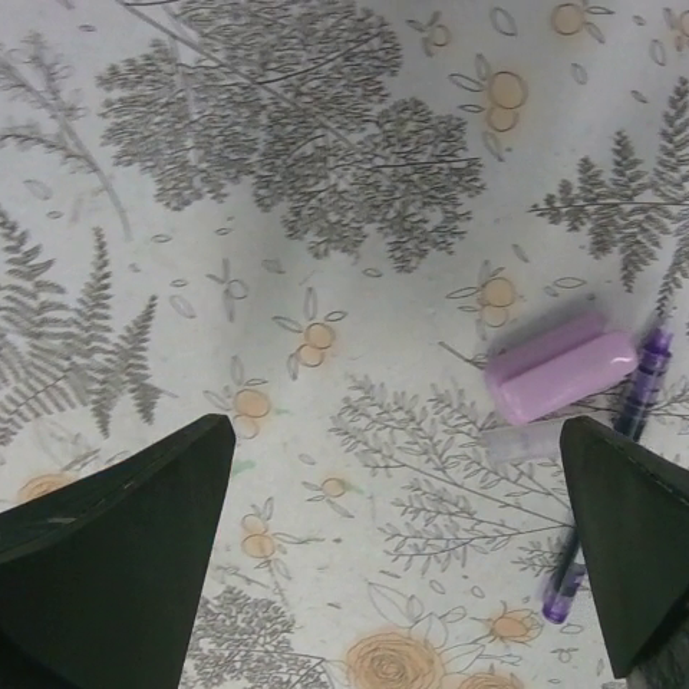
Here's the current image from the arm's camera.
Which side of the image centre has room free of the lilac pen cap near (584, 366), right or left?
Left.

In the picture, is moving to the lilac pen cap near (584, 366) from the centre a move away from or towards the right edge?
Towards.

